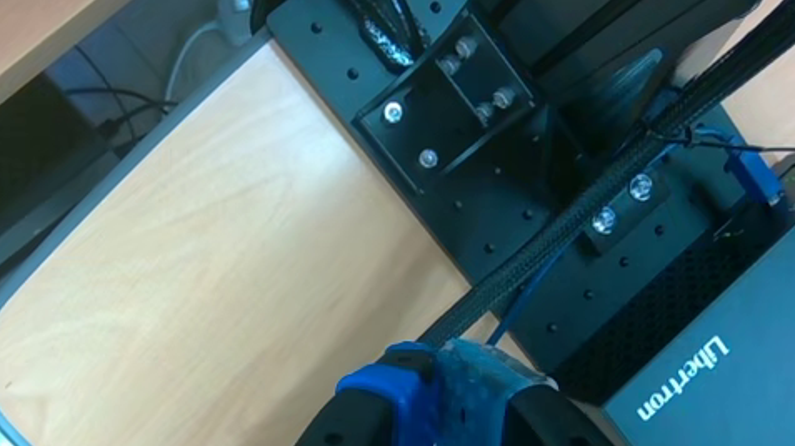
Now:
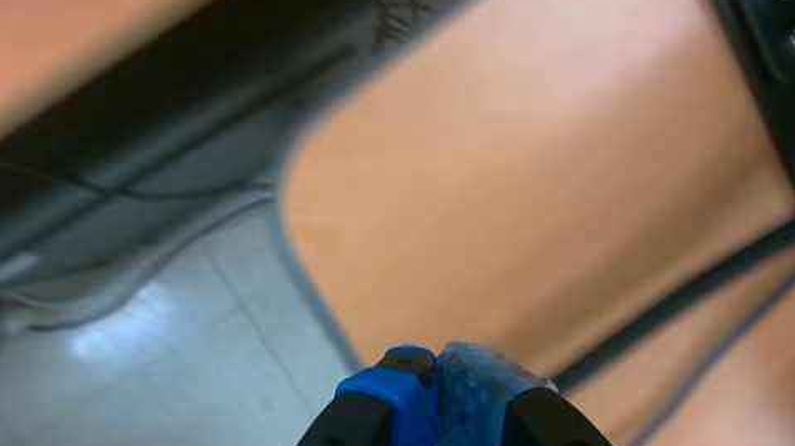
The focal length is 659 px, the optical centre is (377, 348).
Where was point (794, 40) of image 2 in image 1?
[420, 159]
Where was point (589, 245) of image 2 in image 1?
[292, 362]
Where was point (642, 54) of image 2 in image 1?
[300, 186]
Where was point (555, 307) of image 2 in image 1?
[274, 424]
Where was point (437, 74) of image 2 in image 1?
[111, 237]
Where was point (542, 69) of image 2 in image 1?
[210, 215]
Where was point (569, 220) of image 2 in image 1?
[268, 343]
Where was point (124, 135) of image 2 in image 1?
out of view
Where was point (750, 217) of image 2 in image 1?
[434, 308]
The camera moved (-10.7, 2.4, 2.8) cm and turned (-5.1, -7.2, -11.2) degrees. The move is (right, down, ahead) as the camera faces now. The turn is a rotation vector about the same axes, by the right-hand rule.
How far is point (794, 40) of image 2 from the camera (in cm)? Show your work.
Same point in image 1: (420, 159)
Lens distortion: small
With the camera's turn undone = (420, 159) rotated by (5.1, 7.2, 11.2) degrees = (550, 110)
Parallax in x = 550 - 794 = -244 px
Pixels from centre = 550 - 377 = 173 px
Depth = (focal length * move right - pixels from centre * move ahead) / parallax = (659 * (-10.7) - 173 * 2.8) / (-244) = (-7051.3 - 484.4) / (-244) = -7535.7 / (-244) = 30.9 cm
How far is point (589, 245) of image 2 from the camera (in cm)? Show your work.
Same point in image 1: (292, 362)
Lens distortion: small
With the camera's turn undone = (292, 362) rotated by (5.1, 7.2, 11.2) degrees = (379, 295)
Parallax in x = 379 - 589 = -210 px
Pixels from centre = 379 - 377 = 2 px
Depth = (focal length * move right - pixels from centre * move ahead) / parallax = (659 * (-10.7) - 2 * 2.8) / (-210) = (-7051.3 - 5.6) / (-210) = -7056.9 / (-210) = 33.6 cm
